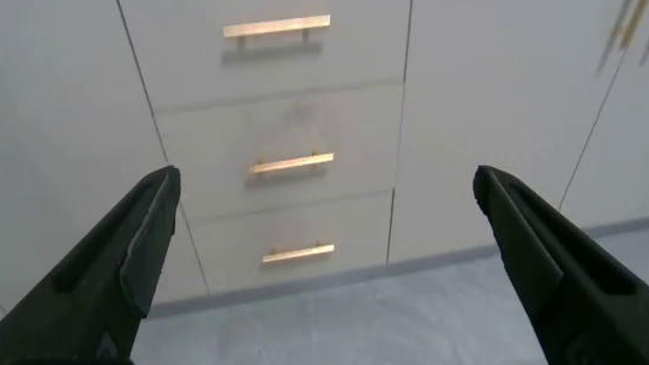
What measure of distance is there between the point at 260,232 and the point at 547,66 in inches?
23.64

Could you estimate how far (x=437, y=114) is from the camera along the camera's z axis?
2.333ft

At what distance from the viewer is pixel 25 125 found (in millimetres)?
553

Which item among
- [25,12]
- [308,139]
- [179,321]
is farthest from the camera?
[179,321]

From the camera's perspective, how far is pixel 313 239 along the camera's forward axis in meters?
0.81

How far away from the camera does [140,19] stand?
1.672 feet

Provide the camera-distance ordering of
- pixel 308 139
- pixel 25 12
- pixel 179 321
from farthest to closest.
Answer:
pixel 179 321 → pixel 308 139 → pixel 25 12

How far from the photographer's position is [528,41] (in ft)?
2.21

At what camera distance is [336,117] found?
2.173 feet

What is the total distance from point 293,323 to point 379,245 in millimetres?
268

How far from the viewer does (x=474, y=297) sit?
0.96 meters

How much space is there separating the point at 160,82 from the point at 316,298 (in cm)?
62.0

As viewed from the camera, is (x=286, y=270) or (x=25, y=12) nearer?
(x=25, y=12)

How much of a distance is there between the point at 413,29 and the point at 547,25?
23.7 centimetres

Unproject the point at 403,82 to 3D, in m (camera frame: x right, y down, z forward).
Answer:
(0.129, -0.164, 0.655)

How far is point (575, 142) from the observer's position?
848 millimetres

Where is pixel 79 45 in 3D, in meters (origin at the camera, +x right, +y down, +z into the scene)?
(-0.329, -0.185, 0.510)

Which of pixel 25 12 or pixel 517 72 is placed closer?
pixel 25 12

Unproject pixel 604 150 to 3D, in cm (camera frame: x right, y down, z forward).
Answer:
(60.4, -6.9, 88.7)

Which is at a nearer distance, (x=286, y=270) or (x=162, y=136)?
(x=162, y=136)

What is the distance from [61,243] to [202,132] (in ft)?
1.13

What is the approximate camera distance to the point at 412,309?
0.93 m

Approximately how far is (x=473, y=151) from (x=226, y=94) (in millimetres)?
484
